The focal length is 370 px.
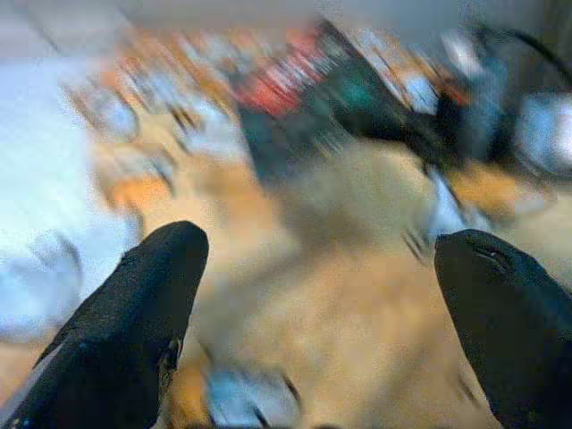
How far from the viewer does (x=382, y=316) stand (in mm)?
326

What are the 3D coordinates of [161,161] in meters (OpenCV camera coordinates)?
(-0.155, -0.066, 0.443)

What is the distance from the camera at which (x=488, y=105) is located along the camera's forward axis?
21.8 cm

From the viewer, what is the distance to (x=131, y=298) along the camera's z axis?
0.211 ft

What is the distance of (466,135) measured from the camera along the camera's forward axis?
0.230 metres

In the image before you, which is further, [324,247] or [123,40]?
[123,40]

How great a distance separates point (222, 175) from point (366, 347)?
0.236 metres

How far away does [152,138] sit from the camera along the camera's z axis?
47.9 cm

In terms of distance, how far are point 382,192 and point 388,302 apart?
125 millimetres

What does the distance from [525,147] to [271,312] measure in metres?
0.228

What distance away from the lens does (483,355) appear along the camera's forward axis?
82 millimetres

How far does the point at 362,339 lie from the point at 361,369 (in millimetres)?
25

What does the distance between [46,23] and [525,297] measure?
3.601ft

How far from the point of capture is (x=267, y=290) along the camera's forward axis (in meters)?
0.326

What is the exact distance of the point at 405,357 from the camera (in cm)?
32.3

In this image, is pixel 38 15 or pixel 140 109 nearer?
pixel 140 109

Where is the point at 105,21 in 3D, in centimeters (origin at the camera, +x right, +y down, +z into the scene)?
(-44.2, -47.2, 87.8)

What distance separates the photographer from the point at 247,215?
0.365 meters

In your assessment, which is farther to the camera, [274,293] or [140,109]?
[140,109]

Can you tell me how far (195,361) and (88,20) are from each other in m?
0.912

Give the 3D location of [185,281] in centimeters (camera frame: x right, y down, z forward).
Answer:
(-2.4, 1.6, 8.6)

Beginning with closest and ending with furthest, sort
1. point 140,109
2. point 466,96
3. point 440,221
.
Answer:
point 466,96 → point 440,221 → point 140,109

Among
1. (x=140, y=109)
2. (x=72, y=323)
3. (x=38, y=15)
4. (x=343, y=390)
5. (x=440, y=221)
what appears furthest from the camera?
(x=38, y=15)
